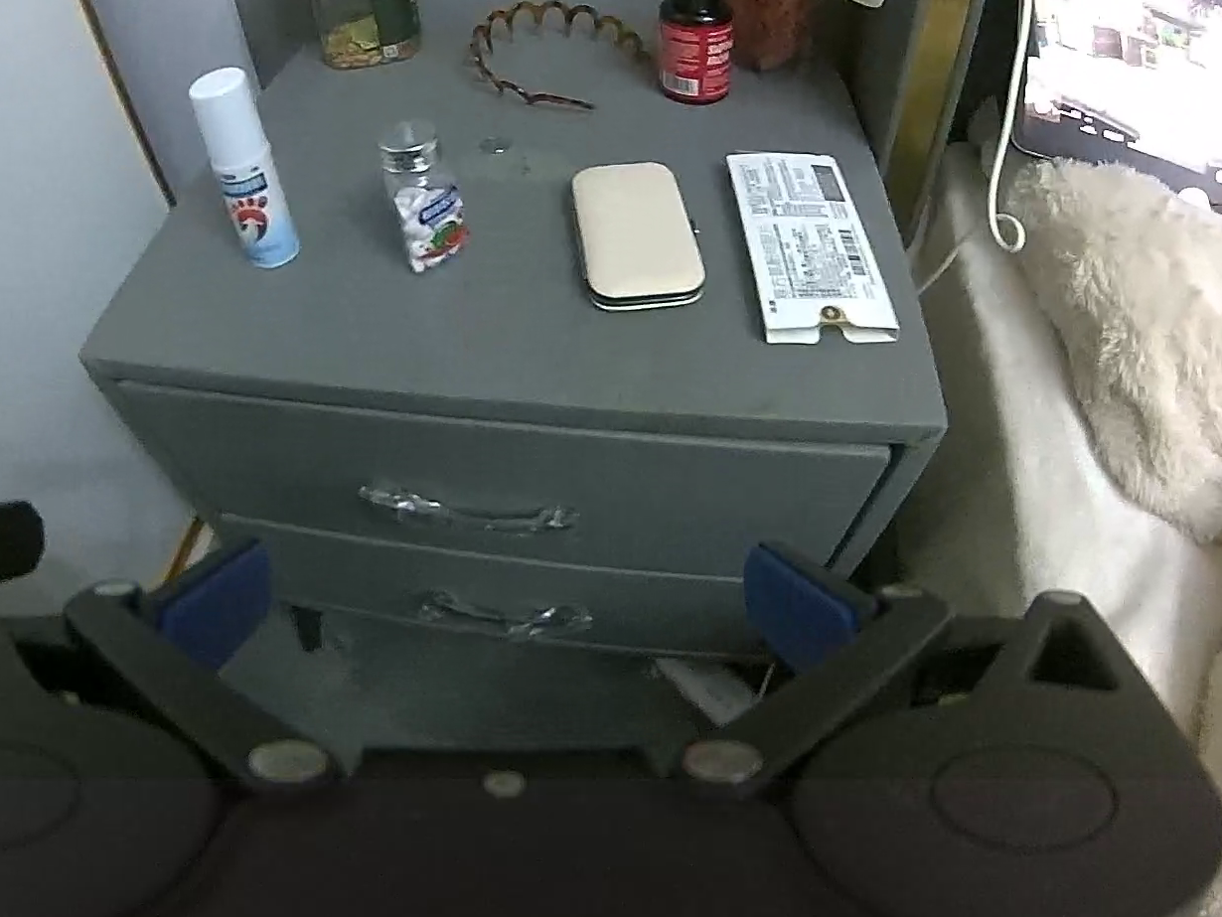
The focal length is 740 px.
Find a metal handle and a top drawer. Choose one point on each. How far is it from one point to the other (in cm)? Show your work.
Metal handle: pixel (393, 500), depth ≈ 44.6 cm
Top drawer: pixel (681, 504), depth ≈ 40.8 cm
Offset across the image ≈ 16.8 cm
Depth offset = 44.6 − 40.8 = 3.8 cm
Straight-line distance = √(offset across the image² + depth offset²) = √(16.8² + 3.8²) = 17.2 cm
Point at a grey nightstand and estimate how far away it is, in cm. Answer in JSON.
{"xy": [477, 387], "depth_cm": 37.0}
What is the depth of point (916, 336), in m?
0.356
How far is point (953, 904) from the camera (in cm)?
3.5
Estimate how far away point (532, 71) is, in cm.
56.4
